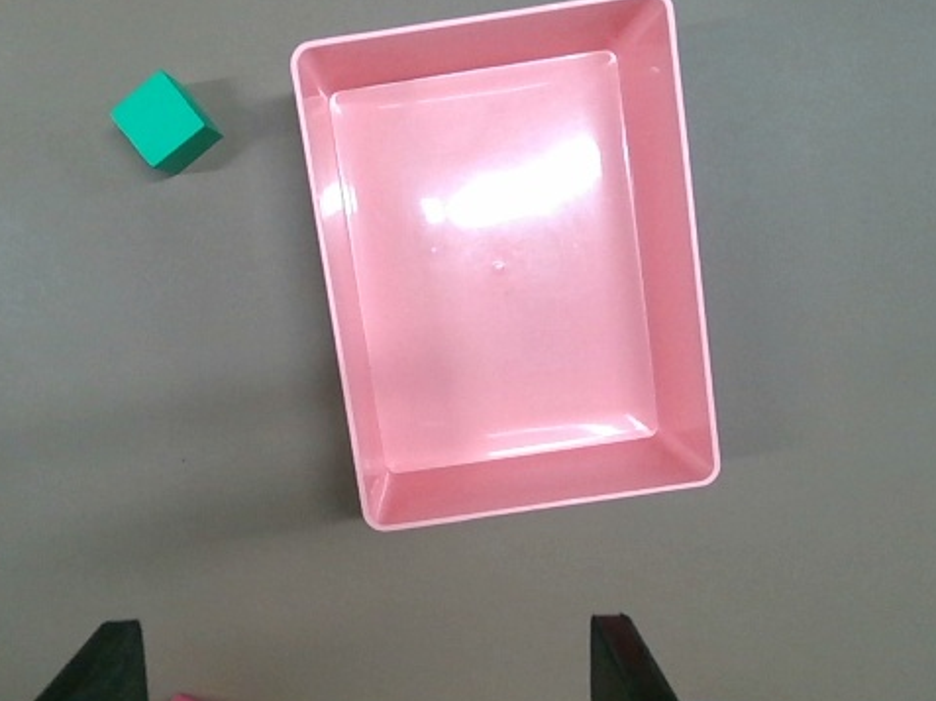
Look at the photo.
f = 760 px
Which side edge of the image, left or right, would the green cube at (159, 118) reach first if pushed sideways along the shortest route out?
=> left
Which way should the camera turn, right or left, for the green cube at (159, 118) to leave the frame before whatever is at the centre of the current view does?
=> right
